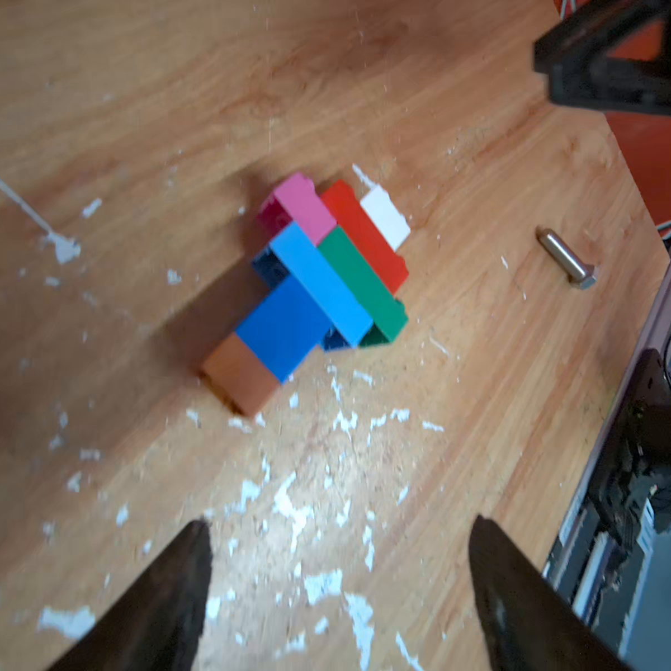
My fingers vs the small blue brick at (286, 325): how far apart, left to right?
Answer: 23 mm left
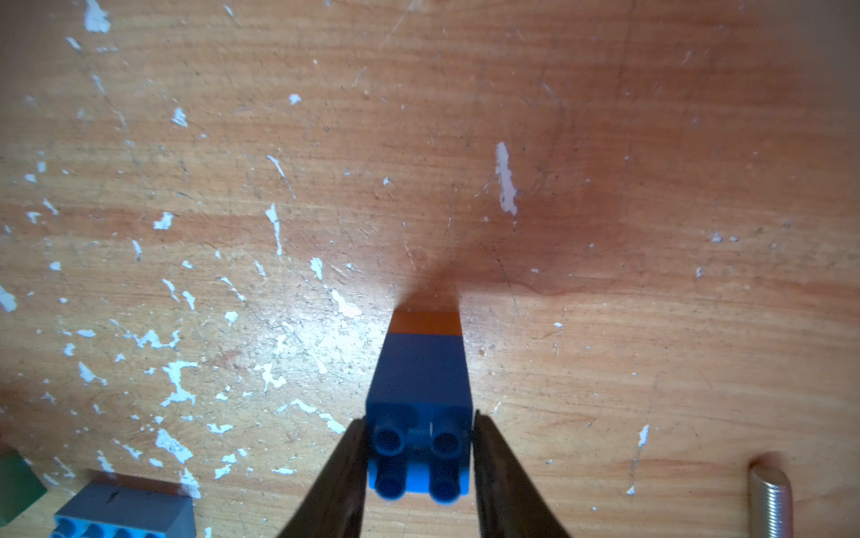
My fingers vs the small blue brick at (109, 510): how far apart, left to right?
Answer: 179 mm left
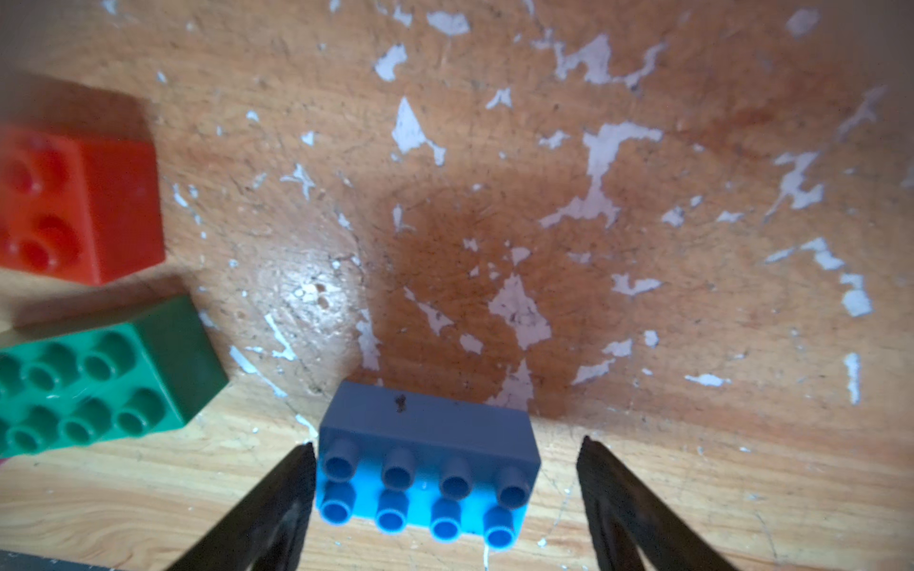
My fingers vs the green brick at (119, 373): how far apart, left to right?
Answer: 87 mm left
